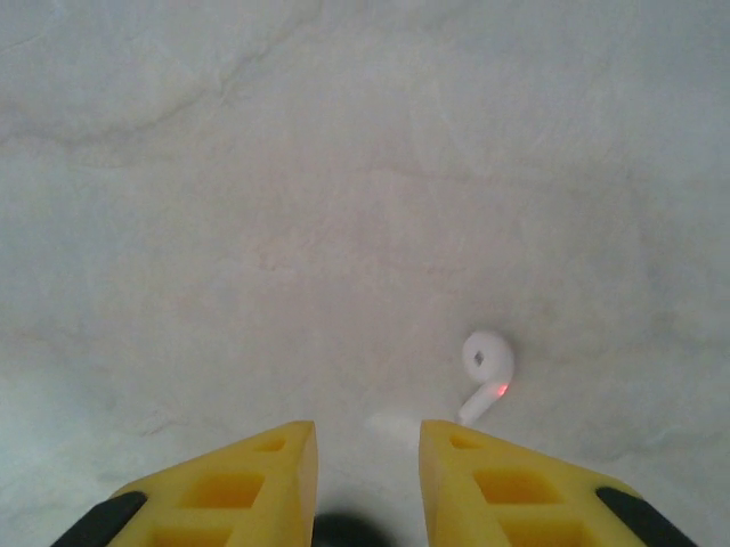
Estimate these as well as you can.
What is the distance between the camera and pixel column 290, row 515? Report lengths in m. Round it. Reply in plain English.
From where the picture was taken, pixel column 290, row 515 is about 0.07 metres away.
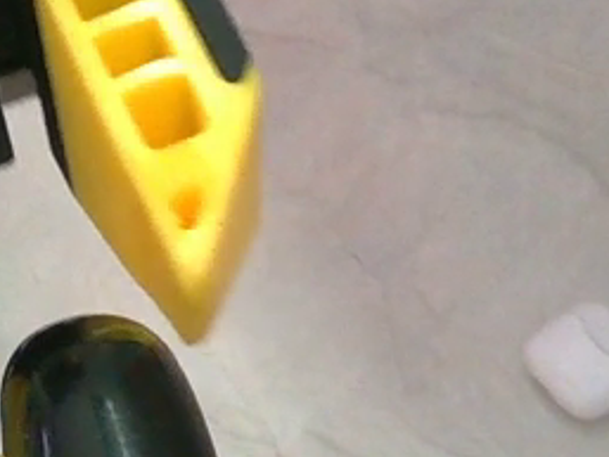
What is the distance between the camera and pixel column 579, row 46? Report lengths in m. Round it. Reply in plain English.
From where the picture was taken, pixel column 579, row 46 is about 0.54 metres away.
